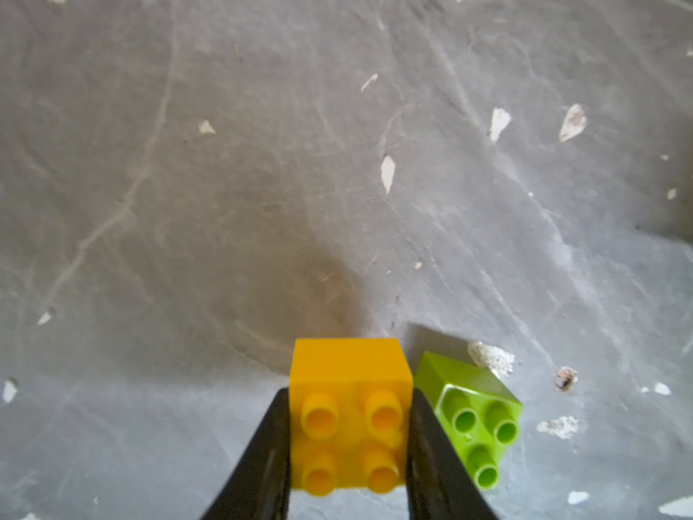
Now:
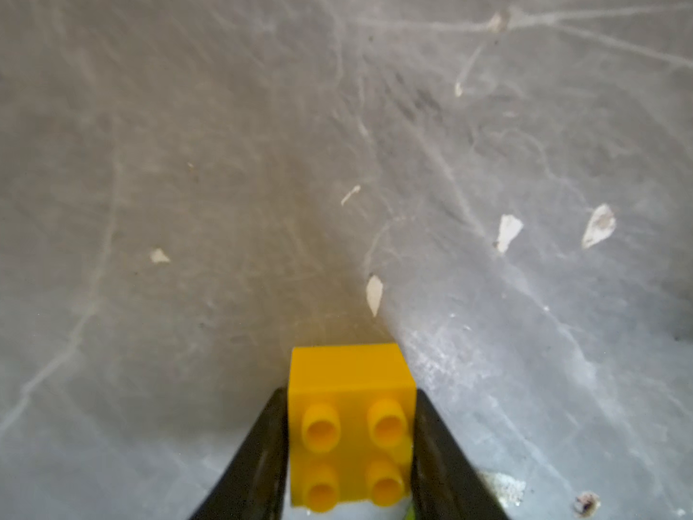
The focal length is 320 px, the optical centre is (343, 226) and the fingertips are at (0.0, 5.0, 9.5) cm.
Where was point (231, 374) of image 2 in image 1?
[264, 240]
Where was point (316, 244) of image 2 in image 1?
[340, 124]
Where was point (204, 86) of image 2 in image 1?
out of view
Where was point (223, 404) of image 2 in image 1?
[256, 271]
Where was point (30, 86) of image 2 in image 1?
out of view
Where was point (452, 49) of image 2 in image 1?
out of view
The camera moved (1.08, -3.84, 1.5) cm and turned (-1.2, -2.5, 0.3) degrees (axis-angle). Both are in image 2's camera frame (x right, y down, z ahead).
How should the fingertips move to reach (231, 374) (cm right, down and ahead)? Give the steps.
Match in image 1: (264, 240)
Lens distortion: small
Corrected for the turn = (264, 240) rotated by (1.2, 2.5, -0.3) degrees = (279, 234)
Parallax in y = 234 - 374 = -140 px
Pixels from centre = 234 - 226 = 8 px
Depth = (focal length * move down - pixels from centre * move ahead) / parallax = (320 * (-3.84) - 8 * 1.5) / (-140) = (-1228.8 - 12) / (-140) = -1240.8 / (-140) = 8.9 cm
Right of the camera: about -3.1 cm
Down from the camera: about 3.8 cm
From the fingertips = (right, down, depth) - fingertips = (-3.1, 3.8, 8.9) - (0.0, 5.0, 9.5) = (-3.1, -1.2, -0.6) cm
If I closed now, would that point be between the fingertips? maybe
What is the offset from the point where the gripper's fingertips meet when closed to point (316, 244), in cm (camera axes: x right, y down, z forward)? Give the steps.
Match in image 1: (340, 124)
Lens distortion: small
Corrected for the turn = (340, 124) rotated by (1.2, 2.5, -0.3) degrees = (353, 116)
Parallax in y = 116 - 244 = -128 px
Pixels from centre = 116 - 226 = -110 px
Depth = (focal length * move down - pixels from centre * move ahead) / parallax = (320 * (-3.84) - (-110) * 1.5) / (-128) = (-1228.8 - (-165)) / (-128) = -1063.8 / (-128) = 8.3 cm
Right of the camera = (x - centre x) * depth / focal length = (316 - 343) * 8.3 / 320 = -0.7 cm
Down from the camera = (y - centre y) * depth / focal length = (244 - 226) * 8.3 / 320 = 0.5 cm
From the fingertips = (right, down, depth) - fingertips = (-0.7, 0.5, 8.3) - (0.0, 5.0, 9.5) = (-0.7, -4.5, -1.2) cm
If I closed now, would that point be between the fingertips? no
